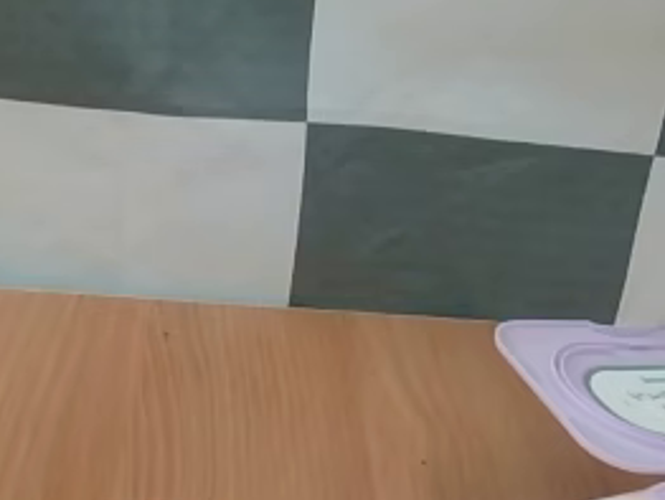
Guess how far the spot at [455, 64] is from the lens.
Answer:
0.410 m
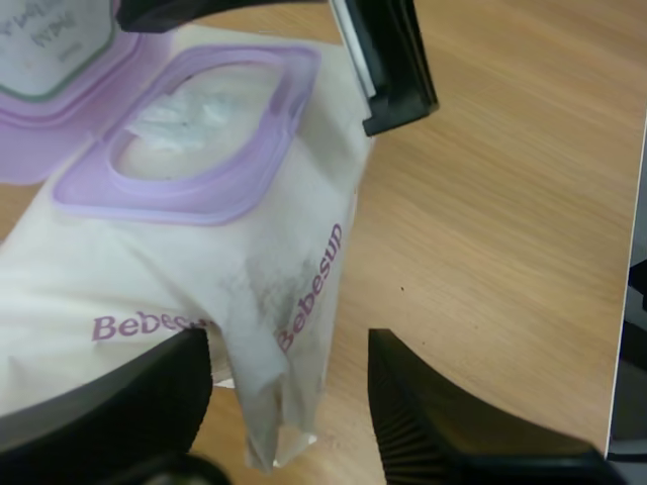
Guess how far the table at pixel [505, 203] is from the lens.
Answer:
0.260 m
